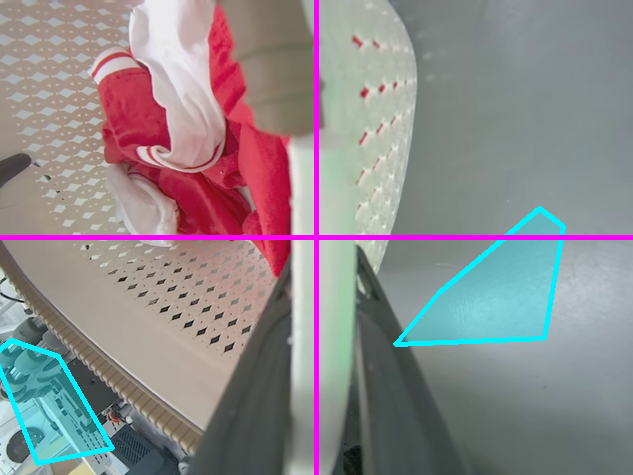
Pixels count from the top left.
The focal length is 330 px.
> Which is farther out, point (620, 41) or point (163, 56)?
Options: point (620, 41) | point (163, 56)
point (163, 56)
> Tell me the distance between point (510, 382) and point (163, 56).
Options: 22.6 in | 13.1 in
13.1 in
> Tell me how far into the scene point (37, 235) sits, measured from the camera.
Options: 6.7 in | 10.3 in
10.3 in
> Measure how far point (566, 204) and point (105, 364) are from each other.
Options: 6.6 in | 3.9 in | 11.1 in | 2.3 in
11.1 in
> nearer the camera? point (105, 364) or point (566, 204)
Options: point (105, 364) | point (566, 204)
point (566, 204)
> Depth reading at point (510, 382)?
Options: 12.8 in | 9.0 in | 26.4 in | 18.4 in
9.0 in
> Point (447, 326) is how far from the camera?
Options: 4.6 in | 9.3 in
9.3 in
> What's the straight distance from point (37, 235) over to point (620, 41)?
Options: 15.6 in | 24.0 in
15.6 in
